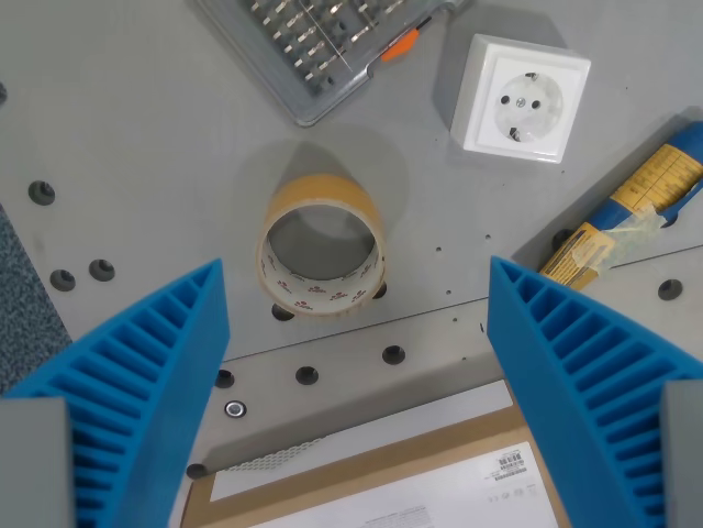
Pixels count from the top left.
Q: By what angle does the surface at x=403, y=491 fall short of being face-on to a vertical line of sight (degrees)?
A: 8°
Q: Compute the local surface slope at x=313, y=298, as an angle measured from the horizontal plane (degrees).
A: 88°
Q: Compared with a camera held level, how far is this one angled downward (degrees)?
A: 64°
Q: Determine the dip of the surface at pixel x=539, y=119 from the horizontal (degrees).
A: 54°
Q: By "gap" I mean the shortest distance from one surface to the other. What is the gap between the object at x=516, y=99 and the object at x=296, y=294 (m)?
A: 0.066m
